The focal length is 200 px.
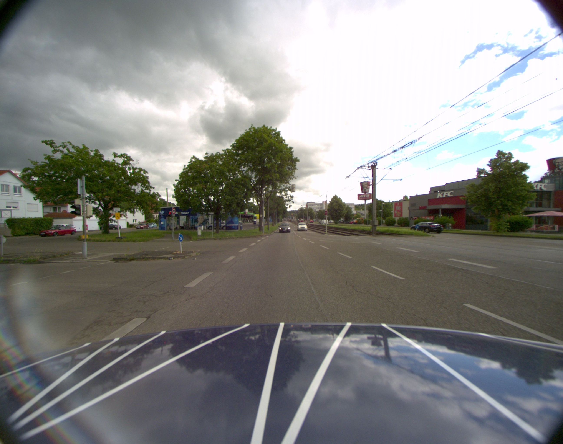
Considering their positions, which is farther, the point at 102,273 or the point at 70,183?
the point at 70,183

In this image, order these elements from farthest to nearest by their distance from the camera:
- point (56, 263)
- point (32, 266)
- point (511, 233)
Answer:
point (511, 233) > point (56, 263) > point (32, 266)

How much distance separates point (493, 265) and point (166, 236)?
2626 cm

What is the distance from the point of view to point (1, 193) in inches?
1193

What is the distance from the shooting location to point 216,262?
8.81 m

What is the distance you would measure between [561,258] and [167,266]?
16.0 m

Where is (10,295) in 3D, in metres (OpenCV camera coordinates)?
(-7.28, 1.91, 5.28)

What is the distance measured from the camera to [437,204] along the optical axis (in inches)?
1720

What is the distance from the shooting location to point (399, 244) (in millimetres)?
12800

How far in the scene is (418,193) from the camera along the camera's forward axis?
2035 inches

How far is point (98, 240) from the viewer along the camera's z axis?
18.6m

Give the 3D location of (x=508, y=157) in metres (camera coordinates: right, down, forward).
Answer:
(25.15, -7.47, 22.05)

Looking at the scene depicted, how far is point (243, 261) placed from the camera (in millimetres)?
8900

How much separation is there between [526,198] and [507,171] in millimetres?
3692

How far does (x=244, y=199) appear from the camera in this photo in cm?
2153

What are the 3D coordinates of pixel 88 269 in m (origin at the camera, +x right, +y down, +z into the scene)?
(-8.03, 1.88, 8.20)

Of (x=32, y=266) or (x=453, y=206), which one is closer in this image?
(x=32, y=266)

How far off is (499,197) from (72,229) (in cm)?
5798

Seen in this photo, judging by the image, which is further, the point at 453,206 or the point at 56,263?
the point at 453,206

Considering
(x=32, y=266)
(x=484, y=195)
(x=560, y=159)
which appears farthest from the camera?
(x=560, y=159)

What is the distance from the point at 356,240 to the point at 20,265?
64.4 ft

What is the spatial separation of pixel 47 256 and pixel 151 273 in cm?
856

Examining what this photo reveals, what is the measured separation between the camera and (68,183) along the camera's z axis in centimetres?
1965
